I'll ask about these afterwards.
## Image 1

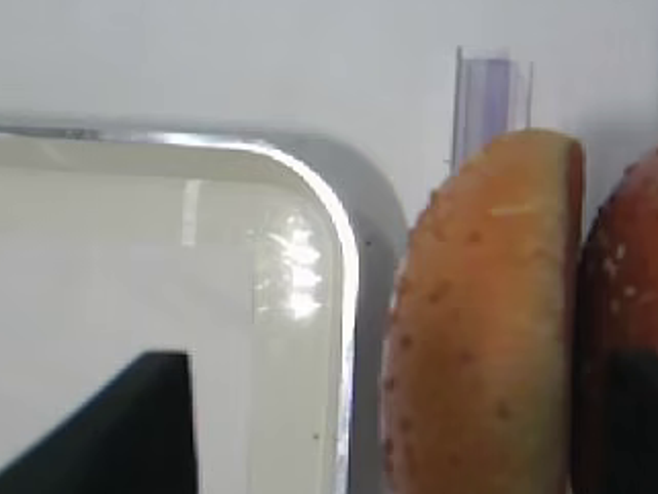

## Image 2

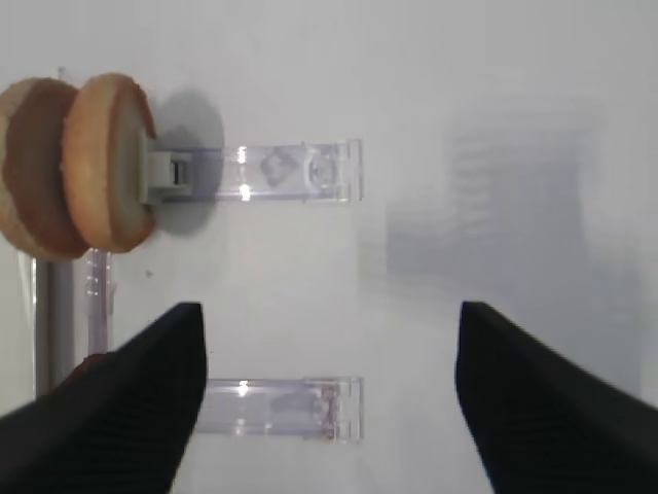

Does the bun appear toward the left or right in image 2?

left

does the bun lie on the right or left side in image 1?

right

